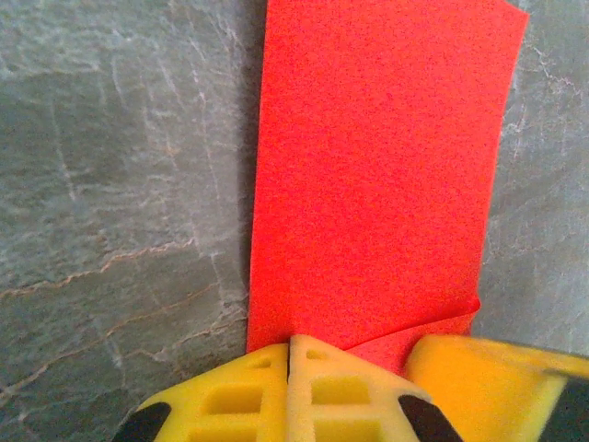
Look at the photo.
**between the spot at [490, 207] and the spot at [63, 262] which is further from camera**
the spot at [490, 207]

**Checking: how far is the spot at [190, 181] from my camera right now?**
7.1 cm

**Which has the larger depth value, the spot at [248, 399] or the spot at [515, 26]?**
the spot at [515, 26]

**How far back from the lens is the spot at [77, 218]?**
6.1 cm

